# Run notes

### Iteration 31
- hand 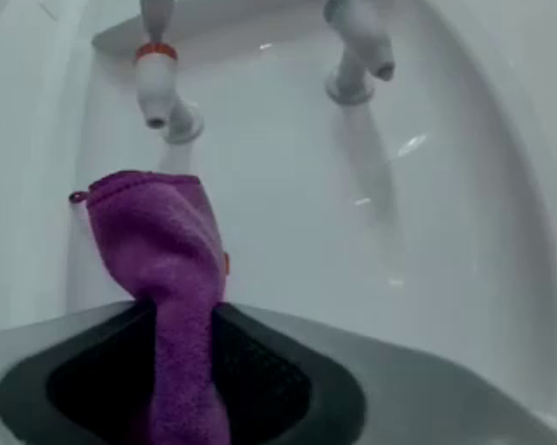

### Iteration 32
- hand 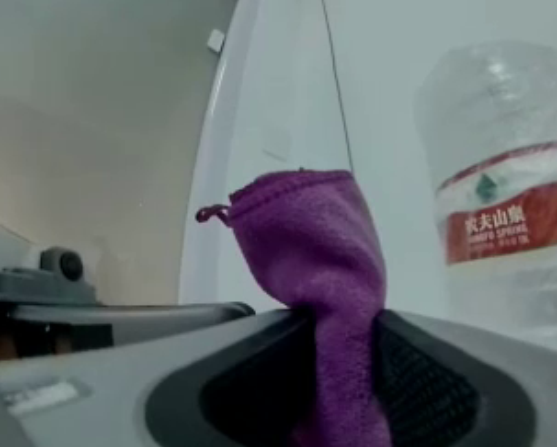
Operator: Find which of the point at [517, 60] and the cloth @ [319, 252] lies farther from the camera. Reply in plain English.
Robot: Farther: the point at [517, 60]
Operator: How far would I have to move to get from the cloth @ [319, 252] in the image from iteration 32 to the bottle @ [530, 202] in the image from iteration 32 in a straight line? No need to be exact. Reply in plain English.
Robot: Looks like 22cm.
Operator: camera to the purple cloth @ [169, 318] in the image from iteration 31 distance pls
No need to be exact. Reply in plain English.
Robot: Estimated at 9cm.
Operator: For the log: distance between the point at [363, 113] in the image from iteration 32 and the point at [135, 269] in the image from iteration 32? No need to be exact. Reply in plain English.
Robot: It's about 65cm.
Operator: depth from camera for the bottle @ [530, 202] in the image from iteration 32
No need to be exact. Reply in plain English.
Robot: About 18cm.
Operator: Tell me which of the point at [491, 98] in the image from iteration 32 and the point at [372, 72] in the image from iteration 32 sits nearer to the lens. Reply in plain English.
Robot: Closer: the point at [491, 98] in the image from iteration 32
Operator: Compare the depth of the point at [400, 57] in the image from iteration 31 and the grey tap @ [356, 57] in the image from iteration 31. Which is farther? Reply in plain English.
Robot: Farther: the point at [400, 57] in the image from iteration 31
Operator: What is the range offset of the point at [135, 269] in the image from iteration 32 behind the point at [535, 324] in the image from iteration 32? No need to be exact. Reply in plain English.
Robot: Depth difference is 42cm.
